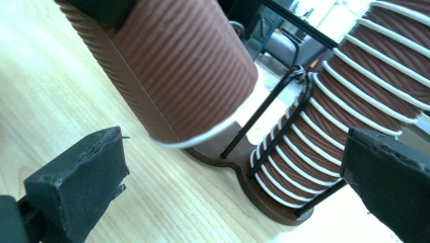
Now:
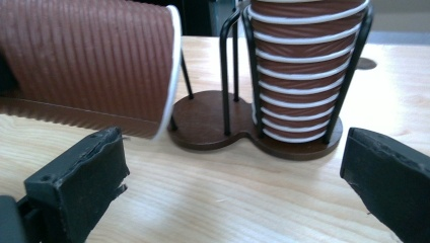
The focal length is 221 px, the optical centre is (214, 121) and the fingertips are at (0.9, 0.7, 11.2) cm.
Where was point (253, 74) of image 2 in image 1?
[284, 127]
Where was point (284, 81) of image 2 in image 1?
[306, 147]
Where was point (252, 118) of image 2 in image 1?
[249, 157]
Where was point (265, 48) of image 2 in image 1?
[310, 113]
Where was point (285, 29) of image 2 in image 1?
[338, 111]
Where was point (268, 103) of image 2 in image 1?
[278, 155]
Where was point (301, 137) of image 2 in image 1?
[283, 198]
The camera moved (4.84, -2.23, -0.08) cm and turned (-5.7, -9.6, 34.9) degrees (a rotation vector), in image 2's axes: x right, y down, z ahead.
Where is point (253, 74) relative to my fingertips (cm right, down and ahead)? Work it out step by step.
In image 1: (284, 127)
Lens distortion: small
Corrected for the turn = (284, 127) rotated by (5.7, 9.6, -34.9) degrees = (309, 50)
Parallax in x = 309 - 253 = 56 px
Pixels from centre = 309 - 214 = 95 px
Depth = (focal length × move right - pixels from centre × move ahead) / parallax = (221 × 4.84 - 95 × (-0.08)) / 56 = (1069.64 - (-7.6)) / 56 = 1077.24 / 56 = 19.2 cm
Right of the camera = (x - centre x) × depth / focal length = (253 - 214) × 19.2 / 221 = 3.4 cm
Down from the camera = (y - centre y) × depth / focal length = (74 - 121) × 19.2 / 221 = -4.1 cm
From the fingertips = (right, down, depth) - fingertips = (3.4, -4.1, 19.2) - (0.9, 0.7, 11.2) = (2.5, -4.8, 8.0) cm
Would the fingertips close on that exact spot? no
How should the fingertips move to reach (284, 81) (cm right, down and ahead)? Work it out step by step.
In image 1: (306, 147)
Lens distortion: small
Corrected for the turn = (306, 147) rotated by (5.7, 9.6, -34.9) degrees = (343, 53)
Parallax in x = 343 - 284 = 59 px
Pixels from centre = 343 - 214 = 129 px
Depth = (focal length × move right - pixels from centre × move ahead) / parallax = (221 × 4.84 - 129 × (-0.08)) / 59 = (1069.64 - (-10.32)) / 59 = 1079.96 / 59 = 18.3 cm
Right of the camera = (x - centre x) × depth / focal length = (284 - 214) × 18.3 / 221 = 5.8 cm
Down from the camera = (y - centre y) × depth / focal length = (81 - 121) × 18.3 / 221 = -3.3 cm
From the fingertips = (right, down, depth) - fingertips = (5.8, -3.3, 18.3) - (0.9, 0.7, 11.2) = (4.9, -4.0, 7.1) cm
Would the fingertips close on that exact spot? no
